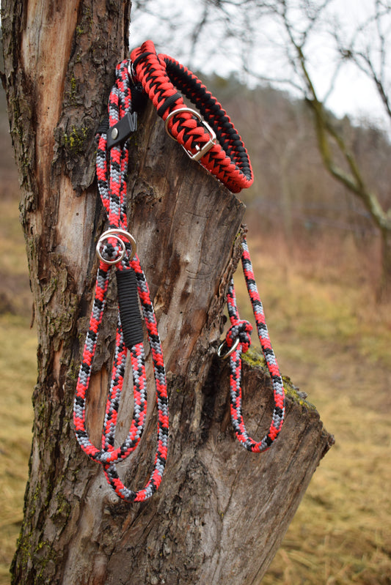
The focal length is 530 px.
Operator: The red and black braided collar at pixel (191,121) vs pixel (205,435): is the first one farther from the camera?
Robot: Nope
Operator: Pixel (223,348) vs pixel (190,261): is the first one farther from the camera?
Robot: Yep
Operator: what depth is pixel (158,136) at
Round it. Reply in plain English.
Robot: The depth is 19 inches.
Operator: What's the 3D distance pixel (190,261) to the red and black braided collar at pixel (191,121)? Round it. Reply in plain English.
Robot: Estimated: 5 inches.
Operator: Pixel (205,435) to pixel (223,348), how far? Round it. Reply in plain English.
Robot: The distance is about 4 inches.
